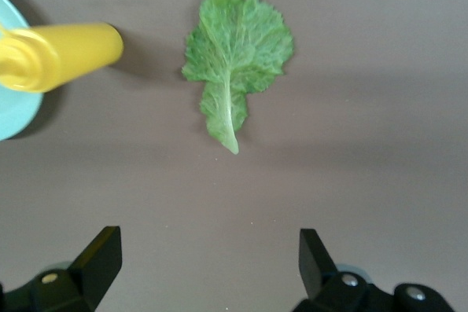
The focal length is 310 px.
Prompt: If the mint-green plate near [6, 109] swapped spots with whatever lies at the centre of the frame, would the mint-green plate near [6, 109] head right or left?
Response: right

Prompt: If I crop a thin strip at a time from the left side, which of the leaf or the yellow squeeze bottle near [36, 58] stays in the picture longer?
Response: the leaf

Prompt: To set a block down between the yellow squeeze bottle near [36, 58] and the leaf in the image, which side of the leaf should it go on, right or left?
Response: left

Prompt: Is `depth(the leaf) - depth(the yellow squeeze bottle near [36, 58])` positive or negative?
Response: positive

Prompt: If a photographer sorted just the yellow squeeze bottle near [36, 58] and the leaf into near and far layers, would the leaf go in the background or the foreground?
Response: the background

